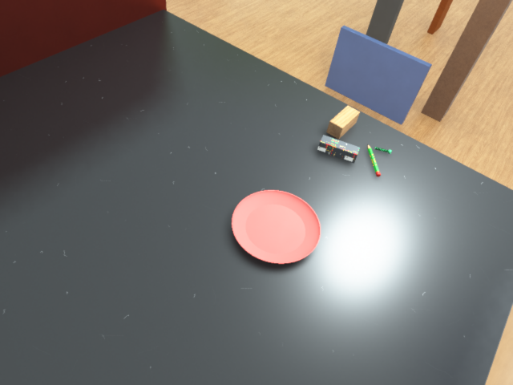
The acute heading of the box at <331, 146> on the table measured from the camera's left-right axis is 22 degrees.
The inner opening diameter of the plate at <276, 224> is 0.167 meters.
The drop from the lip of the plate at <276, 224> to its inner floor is 0.012 meters.
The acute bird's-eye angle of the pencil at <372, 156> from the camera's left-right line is 87 degrees.
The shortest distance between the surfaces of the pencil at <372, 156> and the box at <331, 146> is 0.029 meters.
